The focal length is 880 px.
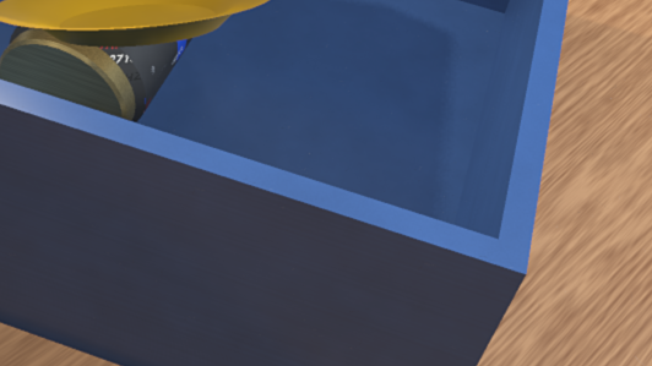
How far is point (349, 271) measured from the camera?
34.1cm

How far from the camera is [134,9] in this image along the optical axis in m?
0.48

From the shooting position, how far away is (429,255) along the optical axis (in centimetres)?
32.1

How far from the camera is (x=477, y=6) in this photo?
69.6cm

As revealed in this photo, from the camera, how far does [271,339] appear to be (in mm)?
393

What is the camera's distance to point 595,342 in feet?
1.66

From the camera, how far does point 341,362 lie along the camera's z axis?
0.39 metres
